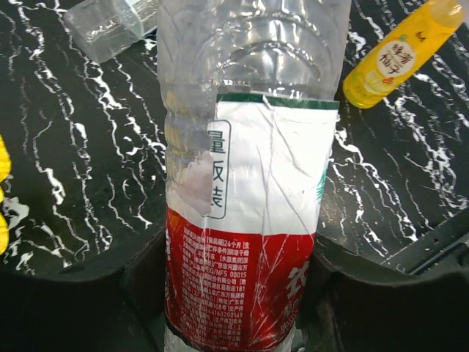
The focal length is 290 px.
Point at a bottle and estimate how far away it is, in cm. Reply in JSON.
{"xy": [415, 39], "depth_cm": 34.7}
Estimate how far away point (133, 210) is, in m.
0.382
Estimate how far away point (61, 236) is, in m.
0.359
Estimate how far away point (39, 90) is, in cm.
40.1
